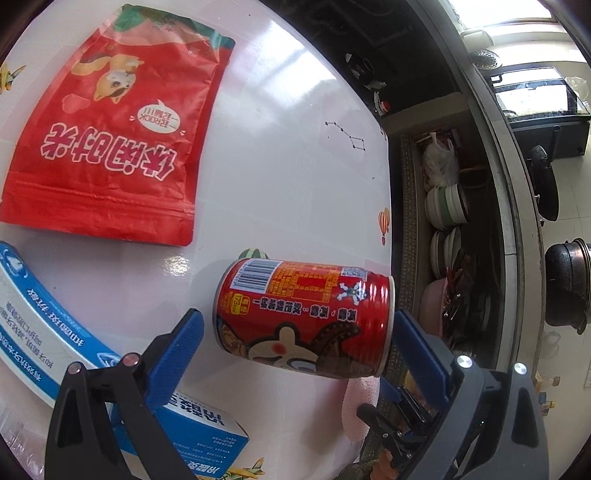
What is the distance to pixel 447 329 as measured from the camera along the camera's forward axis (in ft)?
1.830

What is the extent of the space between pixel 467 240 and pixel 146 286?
1200 millimetres

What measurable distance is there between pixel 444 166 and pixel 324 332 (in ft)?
3.076

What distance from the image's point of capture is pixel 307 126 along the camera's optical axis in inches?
8.90

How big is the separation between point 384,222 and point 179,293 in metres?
0.275

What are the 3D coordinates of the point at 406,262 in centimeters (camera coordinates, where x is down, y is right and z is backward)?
(7.1, 35.7, -69.0)

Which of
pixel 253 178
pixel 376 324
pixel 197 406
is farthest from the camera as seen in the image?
pixel 253 178

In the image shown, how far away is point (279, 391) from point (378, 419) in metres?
0.096

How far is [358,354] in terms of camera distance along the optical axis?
91 millimetres

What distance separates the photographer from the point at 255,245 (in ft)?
0.569

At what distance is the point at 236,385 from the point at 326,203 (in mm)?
187

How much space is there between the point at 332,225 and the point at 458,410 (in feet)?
0.672

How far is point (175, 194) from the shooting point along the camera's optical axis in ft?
0.432

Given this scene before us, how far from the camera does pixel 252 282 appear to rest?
0.116 meters

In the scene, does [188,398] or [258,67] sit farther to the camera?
[258,67]

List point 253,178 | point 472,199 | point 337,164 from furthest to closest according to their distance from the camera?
point 472,199 → point 337,164 → point 253,178

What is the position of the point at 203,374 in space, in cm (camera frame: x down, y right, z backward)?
(9.2, -6.4, -13.2)

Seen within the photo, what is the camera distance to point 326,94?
25.9 cm

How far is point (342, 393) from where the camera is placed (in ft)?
0.738

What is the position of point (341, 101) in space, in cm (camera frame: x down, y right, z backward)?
(-19.5, 6.5, -28.2)

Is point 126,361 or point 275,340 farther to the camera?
point 275,340

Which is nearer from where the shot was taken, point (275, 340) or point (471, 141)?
point (275, 340)

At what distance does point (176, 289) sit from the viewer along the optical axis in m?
0.131
